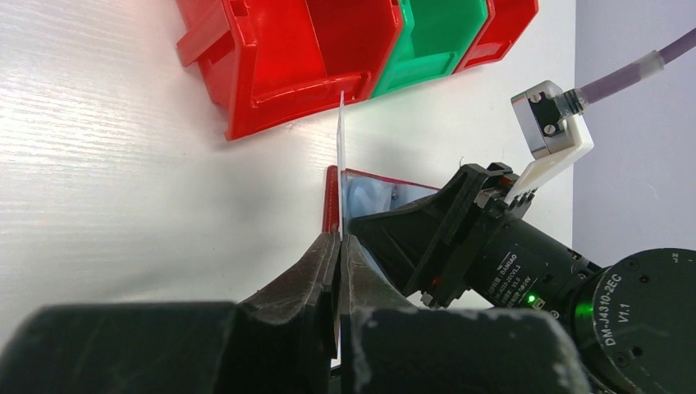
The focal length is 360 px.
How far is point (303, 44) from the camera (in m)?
0.270
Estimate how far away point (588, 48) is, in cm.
71.3
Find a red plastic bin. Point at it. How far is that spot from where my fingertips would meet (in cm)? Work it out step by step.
Where the fingertips would meet: pixel (341, 240), depth ≈ 14.9 cm
Red plastic bin: pixel (283, 52), depth ≈ 25.9 cm
Ahead = object depth − fingertip depth = 25.9 − 14.9 = 11.0 cm
Right of the fingertips ≈ -4.6 cm
Down from the fingertips ≈ -12.5 cm
Total distance = √(ahead² + right² + down²) = √(11.0² + (-4.6)² + (-12.5)²) = 17.3 cm
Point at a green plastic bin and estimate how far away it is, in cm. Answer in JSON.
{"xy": [443, 22], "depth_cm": 32.7}
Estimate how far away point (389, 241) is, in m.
0.259
